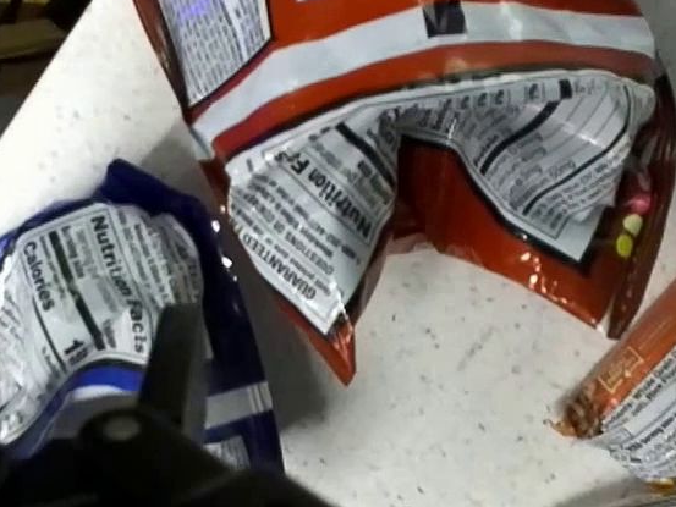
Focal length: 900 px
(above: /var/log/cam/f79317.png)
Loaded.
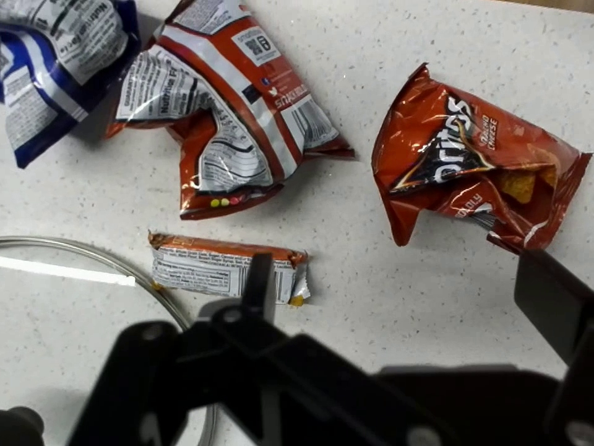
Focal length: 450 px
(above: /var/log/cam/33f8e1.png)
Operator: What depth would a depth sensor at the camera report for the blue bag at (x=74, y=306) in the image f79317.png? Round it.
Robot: approximately 10 inches
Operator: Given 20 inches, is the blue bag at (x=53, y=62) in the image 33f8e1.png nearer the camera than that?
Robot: yep
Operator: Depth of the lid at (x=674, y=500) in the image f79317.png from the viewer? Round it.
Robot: approximately 12 inches
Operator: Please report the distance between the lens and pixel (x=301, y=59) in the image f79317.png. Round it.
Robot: approximately 9 inches
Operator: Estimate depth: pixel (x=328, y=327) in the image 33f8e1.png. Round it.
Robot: approximately 14 inches
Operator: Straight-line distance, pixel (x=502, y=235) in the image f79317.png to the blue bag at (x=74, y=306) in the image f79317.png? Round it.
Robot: approximately 5 inches
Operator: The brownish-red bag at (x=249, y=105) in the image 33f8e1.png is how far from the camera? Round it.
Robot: approximately 11 inches
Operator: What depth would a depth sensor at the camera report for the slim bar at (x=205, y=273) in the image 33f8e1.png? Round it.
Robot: approximately 13 inches
